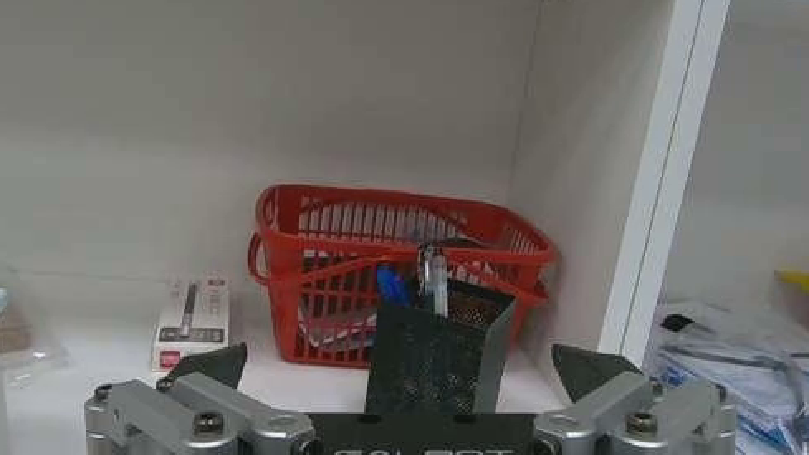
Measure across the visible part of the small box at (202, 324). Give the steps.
True span ≈ 5.7 cm
Edges: (157, 324), (229, 324)
Span in pixels = 229 - 157 = 72 px
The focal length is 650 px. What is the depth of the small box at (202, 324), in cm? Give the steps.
Distance from the camera = focal length * true span / span in pixels = 650 * 5.7 / 72 = 51.5 cm
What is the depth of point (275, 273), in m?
0.51
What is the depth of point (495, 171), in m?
0.68
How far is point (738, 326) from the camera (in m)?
0.66
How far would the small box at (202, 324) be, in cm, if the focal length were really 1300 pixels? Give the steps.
Distance from the camera = focal length * true span / span in pixels = 1300 * 5.7 / 72 = 102.9 cm
